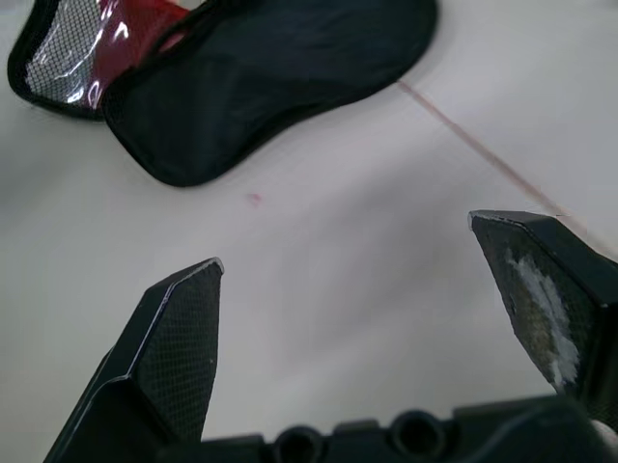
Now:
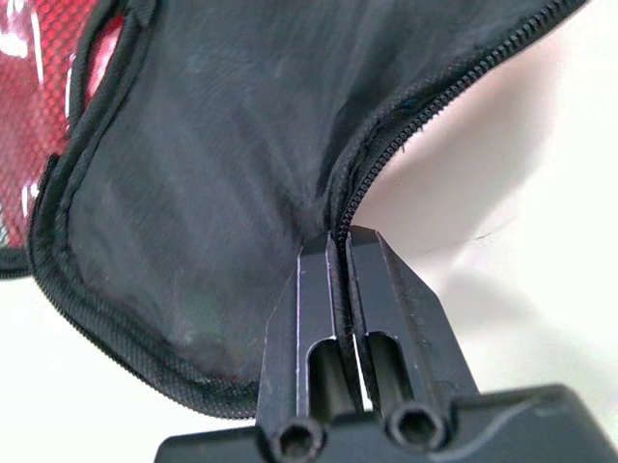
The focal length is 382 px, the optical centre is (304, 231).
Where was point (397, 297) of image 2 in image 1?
on the gripper
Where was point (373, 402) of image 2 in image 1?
on the gripper
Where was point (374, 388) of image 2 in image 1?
on the gripper
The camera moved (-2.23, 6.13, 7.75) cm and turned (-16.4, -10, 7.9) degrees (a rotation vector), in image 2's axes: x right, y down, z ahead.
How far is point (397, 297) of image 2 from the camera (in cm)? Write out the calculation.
In image 1: it moves with the camera, so can't triangulate
Estimated depth ≈ 6.8 cm
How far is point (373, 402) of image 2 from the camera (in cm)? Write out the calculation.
In image 1: it moves with the camera, so can't triangulate
Estimated depth ≈ 6.1 cm
